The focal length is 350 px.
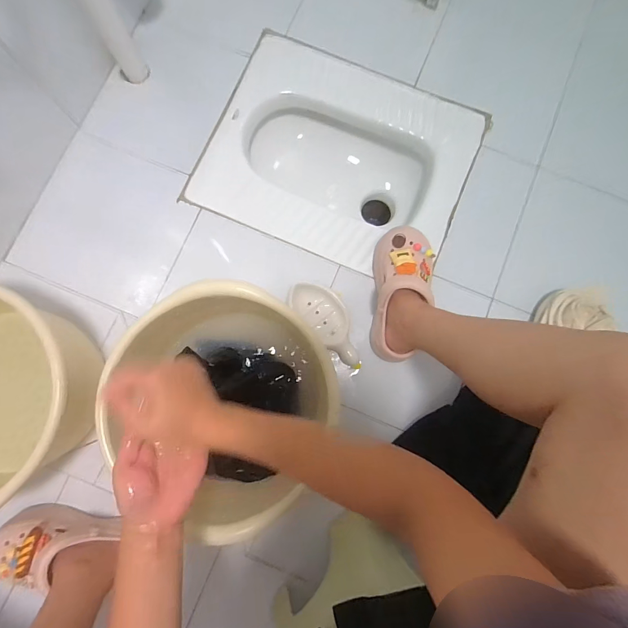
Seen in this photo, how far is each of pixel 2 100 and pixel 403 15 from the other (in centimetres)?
81.2

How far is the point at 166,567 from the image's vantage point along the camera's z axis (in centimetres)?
31.9

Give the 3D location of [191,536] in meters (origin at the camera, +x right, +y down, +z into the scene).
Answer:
(-0.165, 0.301, 0.468)

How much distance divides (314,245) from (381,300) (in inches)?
7.11

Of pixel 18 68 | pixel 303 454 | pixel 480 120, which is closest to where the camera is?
pixel 303 454

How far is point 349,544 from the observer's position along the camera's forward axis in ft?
1.763

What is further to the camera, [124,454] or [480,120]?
[480,120]

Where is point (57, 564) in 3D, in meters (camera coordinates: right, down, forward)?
(-0.382, 0.372, 0.516)

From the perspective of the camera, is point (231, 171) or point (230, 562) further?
point (231, 171)

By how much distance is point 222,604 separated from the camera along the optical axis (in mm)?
589

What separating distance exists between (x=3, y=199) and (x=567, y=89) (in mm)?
1730

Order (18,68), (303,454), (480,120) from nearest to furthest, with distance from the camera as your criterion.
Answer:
(303,454) < (18,68) < (480,120)

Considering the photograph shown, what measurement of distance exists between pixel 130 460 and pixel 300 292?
37.8cm

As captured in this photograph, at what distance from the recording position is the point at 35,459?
1.551 ft

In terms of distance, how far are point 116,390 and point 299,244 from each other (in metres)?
0.454

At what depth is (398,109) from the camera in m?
0.747

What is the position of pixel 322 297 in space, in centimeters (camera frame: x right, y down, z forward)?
(1.6, -2.9, 63.2)

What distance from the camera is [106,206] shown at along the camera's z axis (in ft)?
2.148

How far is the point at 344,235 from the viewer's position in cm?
69.5

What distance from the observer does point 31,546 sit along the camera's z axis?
53.4cm

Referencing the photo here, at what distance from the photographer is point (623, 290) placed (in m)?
0.769

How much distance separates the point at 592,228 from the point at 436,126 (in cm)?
71.4

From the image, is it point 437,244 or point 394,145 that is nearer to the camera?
point 437,244
